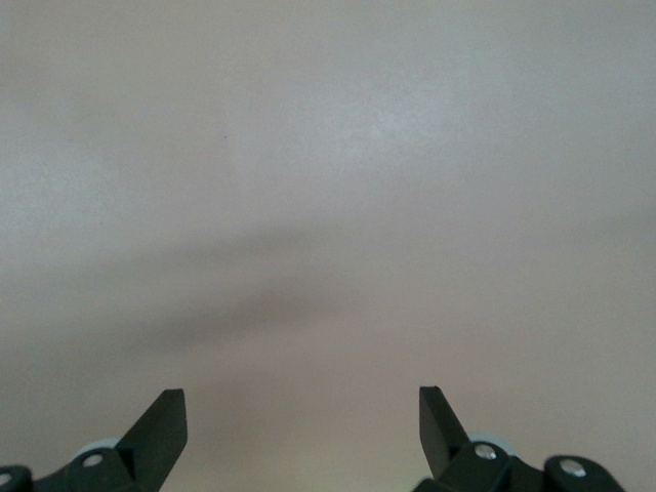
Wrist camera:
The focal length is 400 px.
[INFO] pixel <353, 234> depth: 57.5cm.
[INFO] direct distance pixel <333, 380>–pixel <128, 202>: 40.2cm.
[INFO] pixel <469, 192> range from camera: 56.8cm.
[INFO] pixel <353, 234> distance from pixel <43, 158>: 44.5cm.
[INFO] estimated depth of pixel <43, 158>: 54.6cm.
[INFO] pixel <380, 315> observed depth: 59.9cm.
